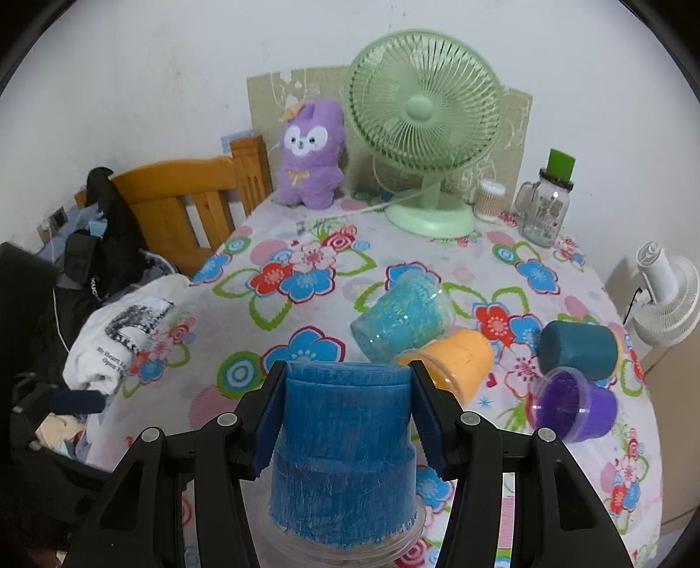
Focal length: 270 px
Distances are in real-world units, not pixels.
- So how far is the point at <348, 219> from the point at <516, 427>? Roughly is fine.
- About 42 cm apart.
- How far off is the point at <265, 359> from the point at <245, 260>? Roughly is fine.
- 19 cm or so.
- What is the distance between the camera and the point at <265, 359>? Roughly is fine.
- About 27 cm from the camera.
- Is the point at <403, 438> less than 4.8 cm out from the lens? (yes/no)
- no
